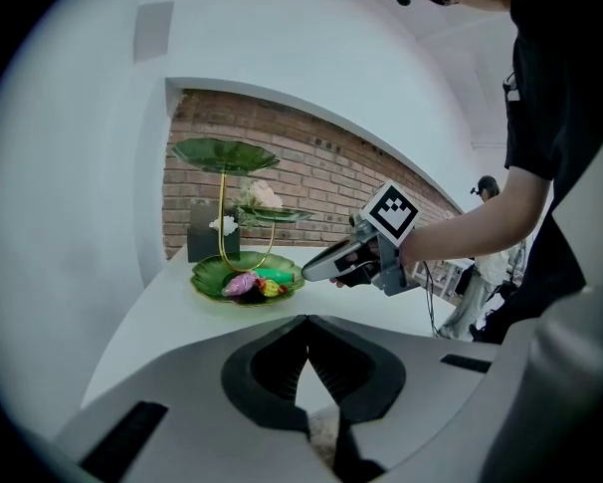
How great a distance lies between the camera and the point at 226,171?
0.21 metres

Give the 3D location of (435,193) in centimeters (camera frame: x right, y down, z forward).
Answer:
(157.6, -57.2, 138.1)

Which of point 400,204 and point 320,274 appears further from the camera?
point 320,274

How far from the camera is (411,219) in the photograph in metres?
0.17

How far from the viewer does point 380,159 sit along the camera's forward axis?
92.1cm

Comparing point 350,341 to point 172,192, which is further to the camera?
point 172,192

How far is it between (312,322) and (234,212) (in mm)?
459

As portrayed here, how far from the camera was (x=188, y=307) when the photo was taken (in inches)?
9.21

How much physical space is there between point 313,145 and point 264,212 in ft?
2.12

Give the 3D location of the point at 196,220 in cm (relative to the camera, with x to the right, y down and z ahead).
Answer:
(-33.1, -6.7, 41.9)

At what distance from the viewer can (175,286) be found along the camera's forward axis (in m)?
0.28

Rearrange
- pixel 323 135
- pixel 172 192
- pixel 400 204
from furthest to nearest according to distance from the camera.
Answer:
pixel 323 135 > pixel 172 192 > pixel 400 204

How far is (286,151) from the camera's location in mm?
683

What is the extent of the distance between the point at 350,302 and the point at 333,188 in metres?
0.69

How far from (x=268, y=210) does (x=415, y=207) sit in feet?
0.77

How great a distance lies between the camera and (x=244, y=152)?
165 millimetres

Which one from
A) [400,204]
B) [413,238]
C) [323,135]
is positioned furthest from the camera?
[323,135]

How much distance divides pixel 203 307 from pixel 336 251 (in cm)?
26.5

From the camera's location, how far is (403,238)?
0.556 ft

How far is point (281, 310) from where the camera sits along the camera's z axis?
281 millimetres

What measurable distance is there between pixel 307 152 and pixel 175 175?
0.64 meters

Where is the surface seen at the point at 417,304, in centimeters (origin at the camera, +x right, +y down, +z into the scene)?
(32.3, 17.5, 33.8)

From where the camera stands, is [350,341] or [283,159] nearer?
[350,341]
